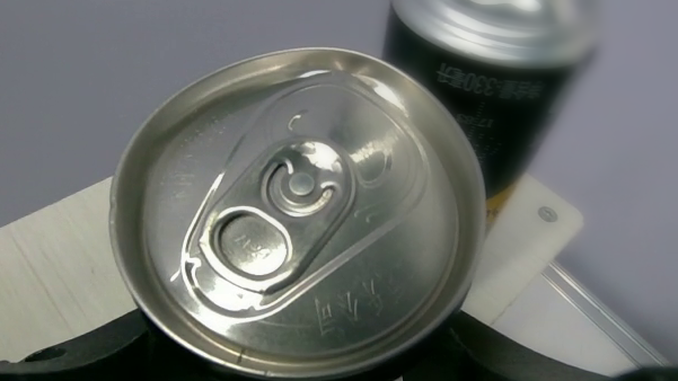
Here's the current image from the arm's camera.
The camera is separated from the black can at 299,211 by 4 inches.
